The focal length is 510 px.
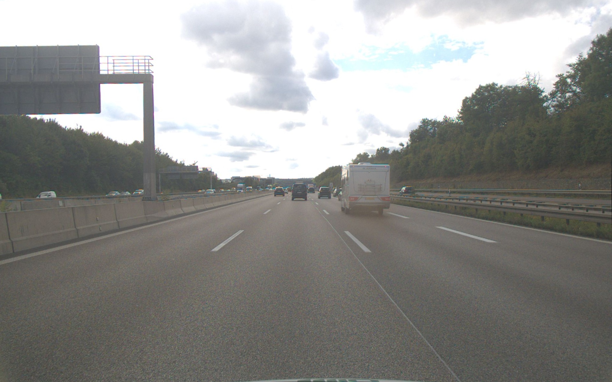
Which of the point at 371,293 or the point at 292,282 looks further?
the point at 292,282

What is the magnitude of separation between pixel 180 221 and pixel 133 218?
2605mm

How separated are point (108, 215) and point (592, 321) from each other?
52.4 ft

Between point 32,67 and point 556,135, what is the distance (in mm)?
55920

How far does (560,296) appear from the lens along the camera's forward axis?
7.23 metres

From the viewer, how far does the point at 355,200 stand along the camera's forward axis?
27126 millimetres

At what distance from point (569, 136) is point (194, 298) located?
58851mm

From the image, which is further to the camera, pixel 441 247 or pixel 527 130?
pixel 527 130

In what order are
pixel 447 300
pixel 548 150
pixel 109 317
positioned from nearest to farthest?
pixel 109 317, pixel 447 300, pixel 548 150

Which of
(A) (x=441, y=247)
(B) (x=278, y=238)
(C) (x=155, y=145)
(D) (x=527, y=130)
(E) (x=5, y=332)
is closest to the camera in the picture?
(E) (x=5, y=332)

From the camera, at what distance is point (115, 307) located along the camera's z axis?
6.53 metres

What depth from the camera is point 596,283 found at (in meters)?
8.29

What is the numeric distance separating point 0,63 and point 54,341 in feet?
106

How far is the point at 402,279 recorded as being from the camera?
859cm

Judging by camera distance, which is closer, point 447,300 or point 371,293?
point 447,300

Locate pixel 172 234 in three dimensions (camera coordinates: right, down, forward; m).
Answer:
(-4.40, 1.43, 16.41)

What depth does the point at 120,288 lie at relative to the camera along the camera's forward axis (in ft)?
24.8

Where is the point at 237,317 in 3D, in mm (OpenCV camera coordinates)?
(-854, 1435, 5972)

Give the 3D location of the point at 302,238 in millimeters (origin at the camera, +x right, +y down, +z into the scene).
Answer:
(-248, 1435, 15199)

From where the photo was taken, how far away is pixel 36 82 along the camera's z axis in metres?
30.4

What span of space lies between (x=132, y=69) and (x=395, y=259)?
24734 millimetres

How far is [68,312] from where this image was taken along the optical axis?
626 centimetres

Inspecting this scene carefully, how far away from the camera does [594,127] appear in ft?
174
